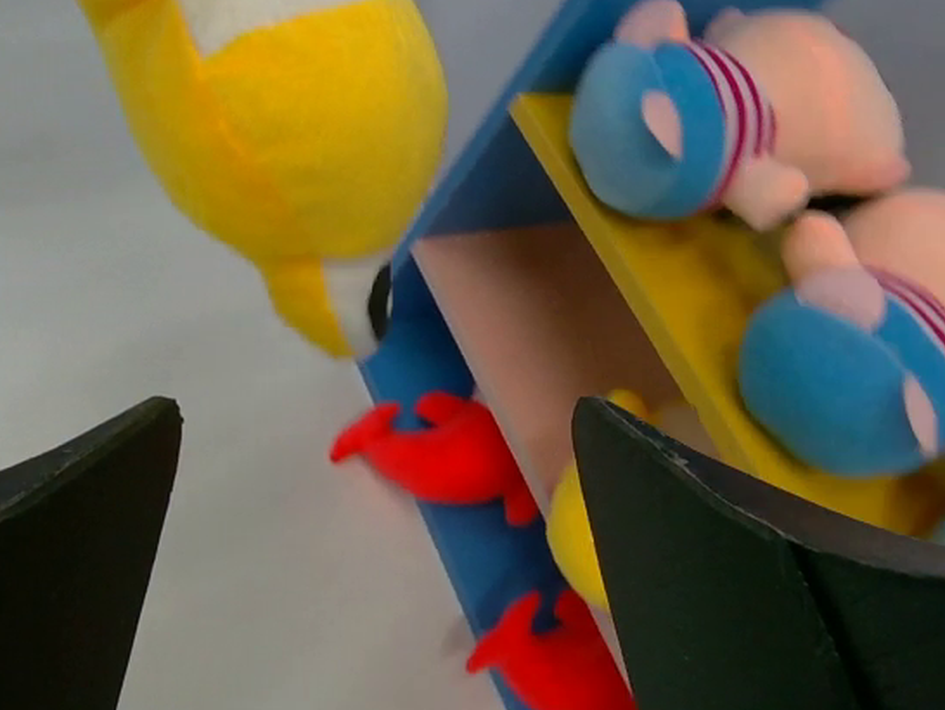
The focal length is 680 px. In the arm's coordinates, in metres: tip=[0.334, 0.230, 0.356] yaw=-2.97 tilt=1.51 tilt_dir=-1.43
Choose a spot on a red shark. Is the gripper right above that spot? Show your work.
Red shark: at (456, 461)
Spot straight below the gripper: (144, 662)
Offset right in the image ≈ 0.180 m
Offset up in the image ≈ 0.132 m
Image right, in the arm's axes = (cos(yaw), sin(yaw)) = (cos(-2.97), sin(-2.97)) = (-0.985, -0.171)
Image up, in the arm's axes = (-sin(yaw), cos(yaw)) = (0.171, -0.985)
Move = offset right · image right + offset up · image up = 0.180 · (-0.985, -0.171) + 0.132 · (0.171, -0.985) = (-0.155, -0.161) m
Goal = tip + move = (0.334, 0.230) + (-0.155, -0.161) = (0.179, 0.069) m
Length of the move = √((-0.155)² + (-0.161)²) = 0.223 m
Lined up (within 0.02 m)? 0.223 ≥ 0.02, so no
